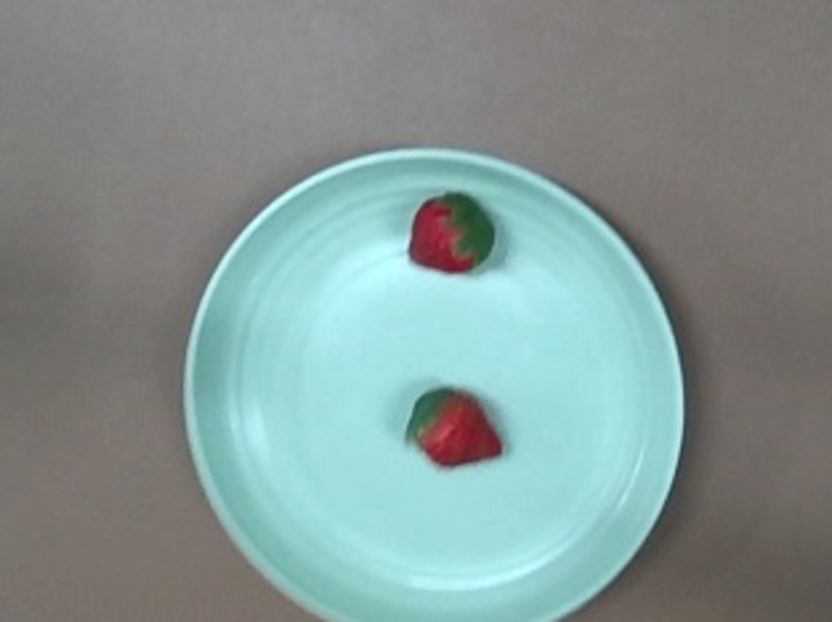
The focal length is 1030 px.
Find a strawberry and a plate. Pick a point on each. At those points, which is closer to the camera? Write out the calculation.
Strawberry: at (453, 237), depth ≈ 38.0 cm
Plate: at (322, 330), depth ≈ 42.5 cm
Depths: 38.0 < 42.5
Closer to the camera: strawberry
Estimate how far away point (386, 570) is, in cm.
44.0
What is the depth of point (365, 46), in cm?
40.1
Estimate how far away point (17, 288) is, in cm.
44.5
